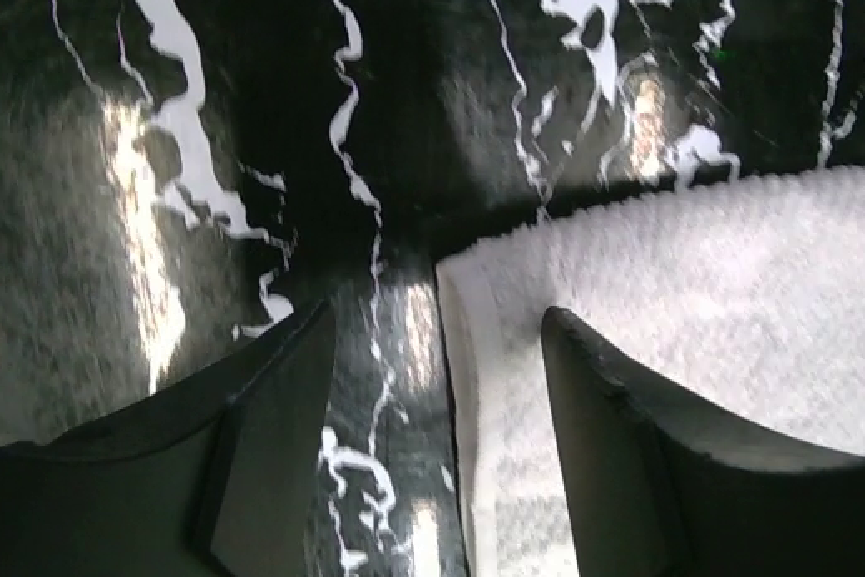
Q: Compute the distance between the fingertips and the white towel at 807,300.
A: 11.5 cm
